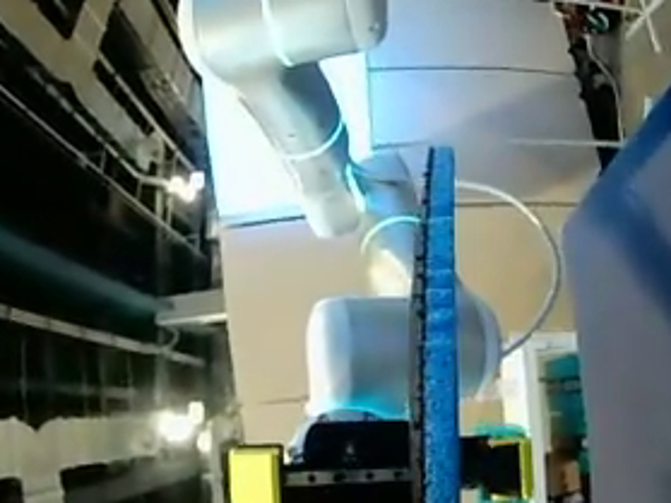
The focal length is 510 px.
Depth of the spot at pixel column 576, row 273 from the viewer?
0.95 meters
how far away is the spot at pixel column 530, row 263 from the camera in this shot
2.13 meters
How far is the spot at pixel column 164, row 169 from me, looking through this camera?
6.99 meters
Compute the depth of the spot at pixel column 107, row 352 in camera coordinates.
5.59 meters
How far is the spot at pixel column 205, row 270 from me, looking through this camera?
7.59 meters
Depth of the spot at pixel column 520, row 15 from the viewer?
2.54 meters
From where this photo was taken, how far away is the spot at pixel column 193, row 316?
6.32 meters
